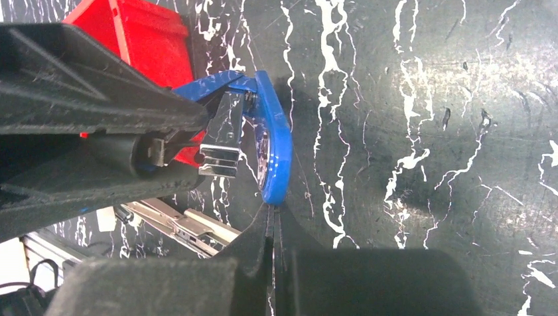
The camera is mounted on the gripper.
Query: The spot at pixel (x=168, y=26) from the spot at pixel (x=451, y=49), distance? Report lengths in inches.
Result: 9.8
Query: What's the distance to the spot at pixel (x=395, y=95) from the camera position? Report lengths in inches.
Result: 8.1
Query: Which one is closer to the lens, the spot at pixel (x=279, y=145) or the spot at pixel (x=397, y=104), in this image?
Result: spot at pixel (x=279, y=145)
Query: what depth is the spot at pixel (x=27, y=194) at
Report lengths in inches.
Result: 4.4
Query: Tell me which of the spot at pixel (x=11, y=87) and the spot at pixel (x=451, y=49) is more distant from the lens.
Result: spot at pixel (x=451, y=49)
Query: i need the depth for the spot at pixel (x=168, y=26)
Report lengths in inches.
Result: 11.1
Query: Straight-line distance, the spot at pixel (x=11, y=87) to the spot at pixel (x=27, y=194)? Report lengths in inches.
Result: 1.8
